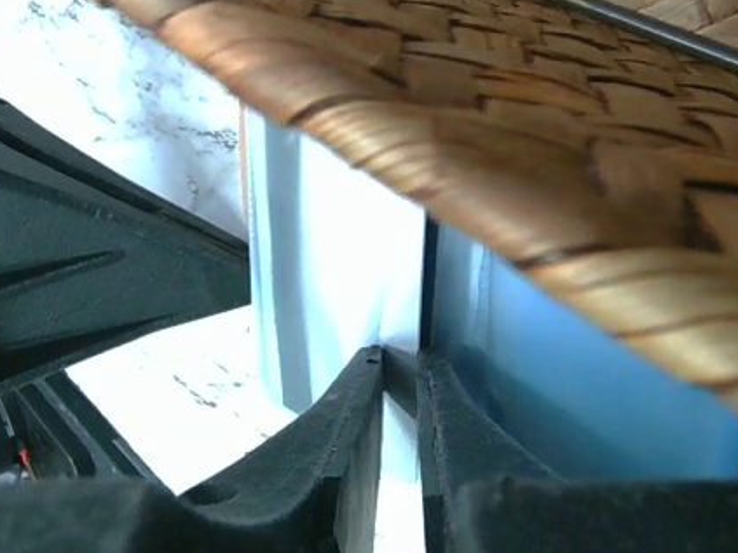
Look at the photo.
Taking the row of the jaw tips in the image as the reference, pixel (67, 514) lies below it.
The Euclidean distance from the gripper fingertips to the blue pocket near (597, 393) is 5.0 cm.
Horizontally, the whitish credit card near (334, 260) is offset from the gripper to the left.
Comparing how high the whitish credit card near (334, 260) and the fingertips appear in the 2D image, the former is higher.
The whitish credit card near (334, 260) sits 15.5 cm from the camera.
